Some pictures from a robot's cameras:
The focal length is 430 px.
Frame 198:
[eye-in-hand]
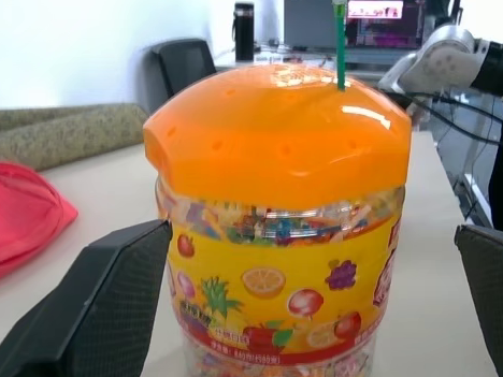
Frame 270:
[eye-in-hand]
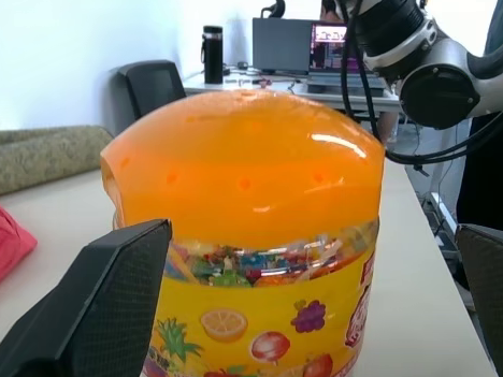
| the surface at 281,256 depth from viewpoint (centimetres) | 13.9 |
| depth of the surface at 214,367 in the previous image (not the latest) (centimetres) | 20.4 |
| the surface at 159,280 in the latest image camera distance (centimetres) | 9.4 |
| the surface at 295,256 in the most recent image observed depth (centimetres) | 14.1 |
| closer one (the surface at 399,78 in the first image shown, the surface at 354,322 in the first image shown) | surface at 354,322 in the first image shown |
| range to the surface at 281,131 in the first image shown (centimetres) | 14.4 |
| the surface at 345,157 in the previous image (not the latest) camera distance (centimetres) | 14.3 |
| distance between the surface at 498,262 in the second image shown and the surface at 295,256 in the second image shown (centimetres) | 7.1 |
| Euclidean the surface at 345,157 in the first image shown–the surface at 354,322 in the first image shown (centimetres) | 8.0 |
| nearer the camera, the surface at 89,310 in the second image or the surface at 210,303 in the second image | surface at 89,310 in the second image |
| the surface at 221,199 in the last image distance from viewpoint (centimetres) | 13.2 |
